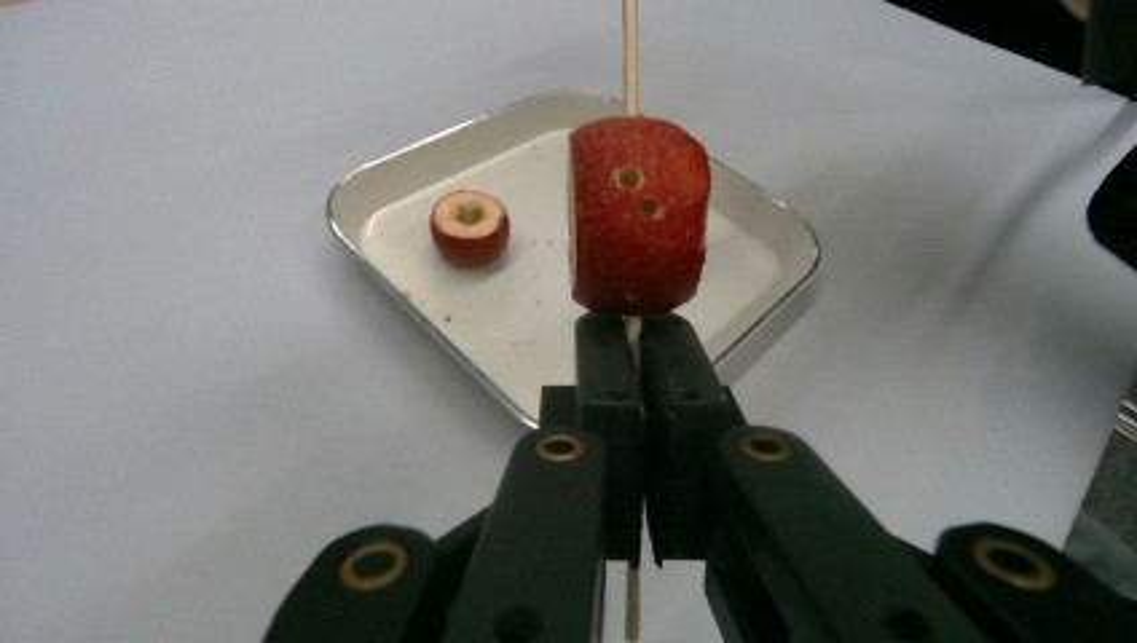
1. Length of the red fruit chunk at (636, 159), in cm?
3.1 cm
